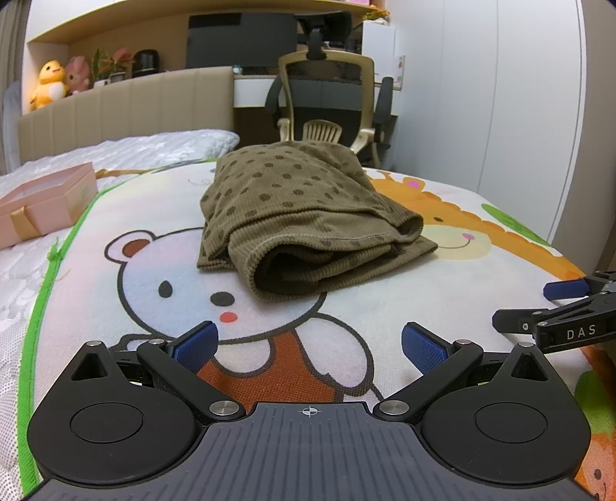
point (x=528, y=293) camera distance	22.7 cm
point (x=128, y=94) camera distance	105.3 cm
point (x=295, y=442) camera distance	5.0 cm
